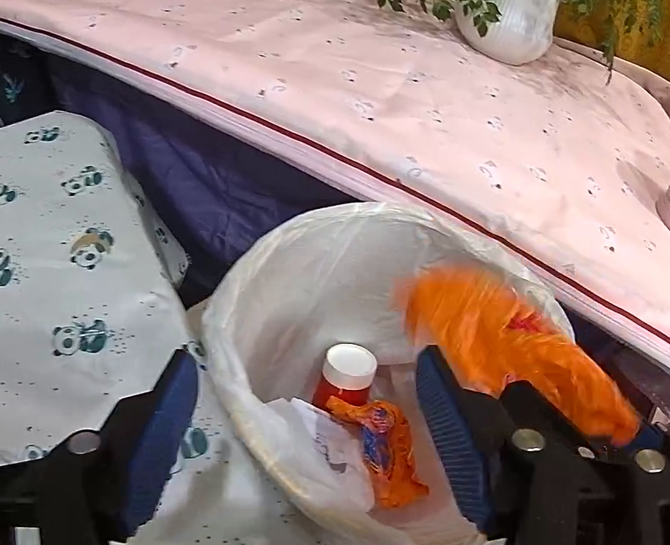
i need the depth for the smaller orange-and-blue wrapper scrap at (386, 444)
399mm
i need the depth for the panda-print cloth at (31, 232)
262mm
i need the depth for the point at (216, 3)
516mm
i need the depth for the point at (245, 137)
363mm
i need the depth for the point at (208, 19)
472mm
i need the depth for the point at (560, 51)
711mm
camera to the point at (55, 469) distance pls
64mm
